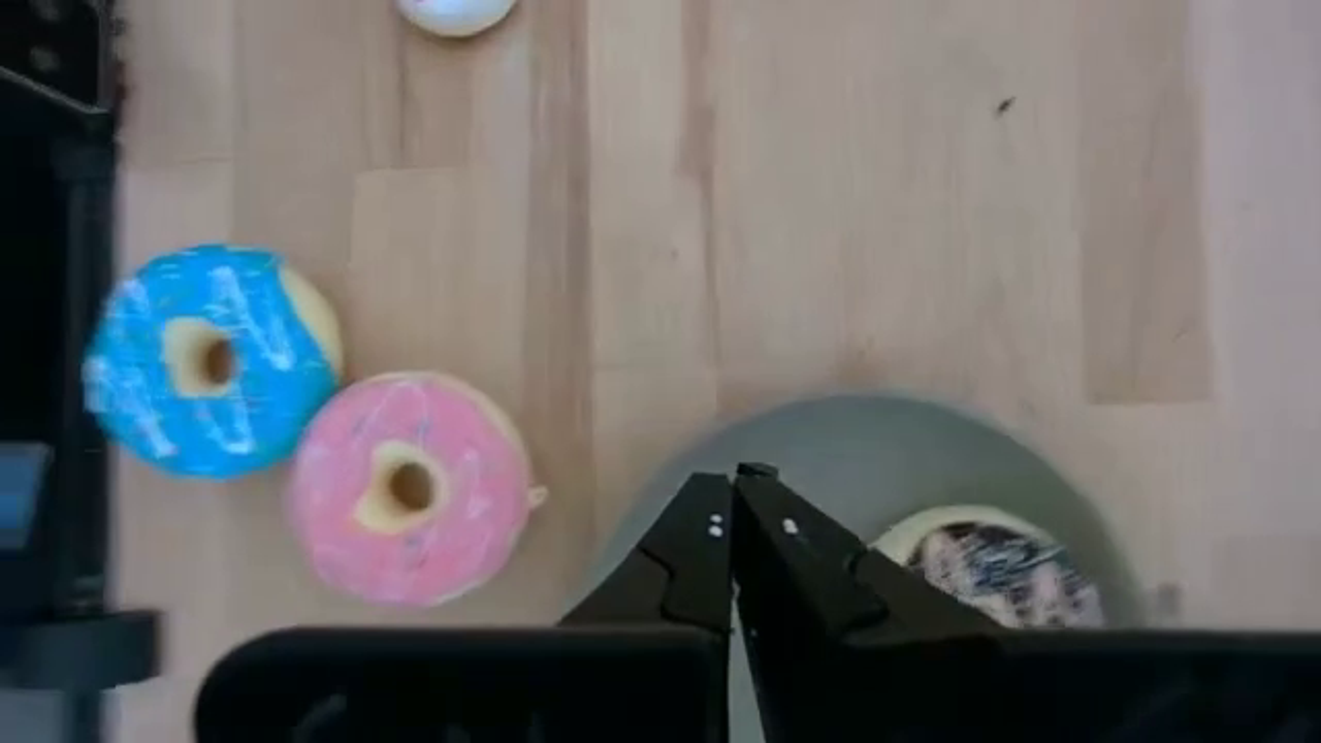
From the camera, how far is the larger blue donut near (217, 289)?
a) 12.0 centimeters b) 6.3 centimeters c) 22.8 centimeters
c

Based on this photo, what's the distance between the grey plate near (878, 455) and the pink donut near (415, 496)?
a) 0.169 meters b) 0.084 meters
a

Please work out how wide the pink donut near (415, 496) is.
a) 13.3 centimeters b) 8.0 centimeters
b

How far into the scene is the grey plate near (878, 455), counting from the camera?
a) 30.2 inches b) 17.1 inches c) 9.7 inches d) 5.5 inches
c

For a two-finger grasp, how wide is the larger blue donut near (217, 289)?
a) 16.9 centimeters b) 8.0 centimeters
b

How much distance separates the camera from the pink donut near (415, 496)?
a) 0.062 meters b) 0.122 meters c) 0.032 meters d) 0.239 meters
d

